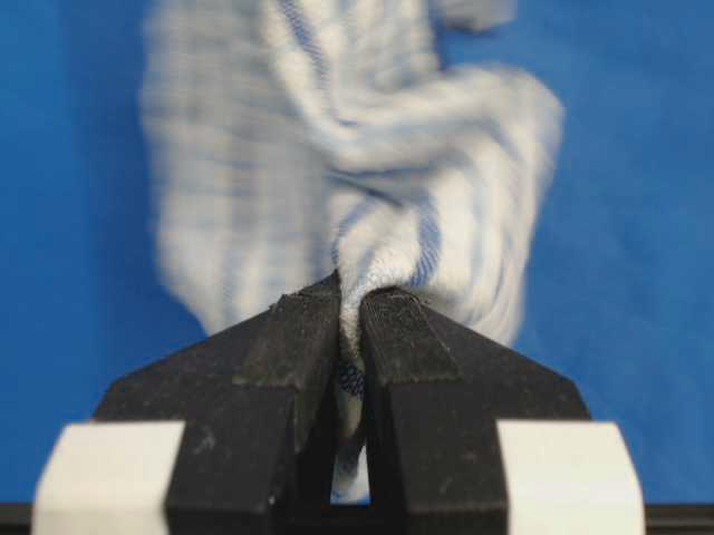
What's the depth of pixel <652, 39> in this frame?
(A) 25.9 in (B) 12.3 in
(B) 12.3 in
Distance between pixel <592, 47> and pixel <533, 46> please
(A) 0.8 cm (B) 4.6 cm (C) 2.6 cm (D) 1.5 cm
(C) 2.6 cm
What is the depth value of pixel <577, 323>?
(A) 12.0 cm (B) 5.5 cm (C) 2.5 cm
(A) 12.0 cm
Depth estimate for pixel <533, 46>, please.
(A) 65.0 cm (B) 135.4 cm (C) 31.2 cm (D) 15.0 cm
(C) 31.2 cm
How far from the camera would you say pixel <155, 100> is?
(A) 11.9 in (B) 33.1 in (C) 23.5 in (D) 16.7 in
(A) 11.9 in
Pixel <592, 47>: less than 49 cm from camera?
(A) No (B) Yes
(B) Yes
